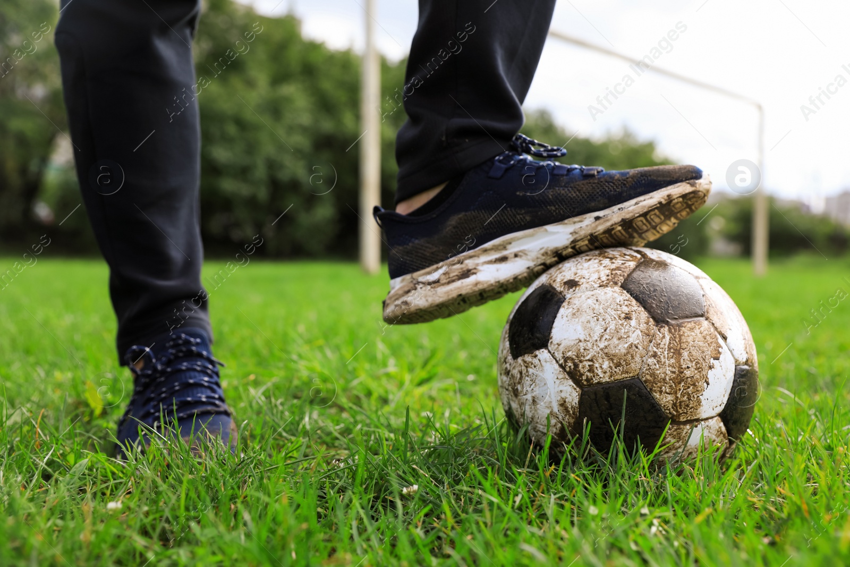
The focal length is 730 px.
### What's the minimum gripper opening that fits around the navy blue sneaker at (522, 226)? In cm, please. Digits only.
11.1

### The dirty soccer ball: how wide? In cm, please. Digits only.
20.4

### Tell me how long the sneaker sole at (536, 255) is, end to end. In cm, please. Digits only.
30.9

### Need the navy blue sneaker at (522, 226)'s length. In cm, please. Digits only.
29.4

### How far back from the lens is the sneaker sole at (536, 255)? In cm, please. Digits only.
64.9

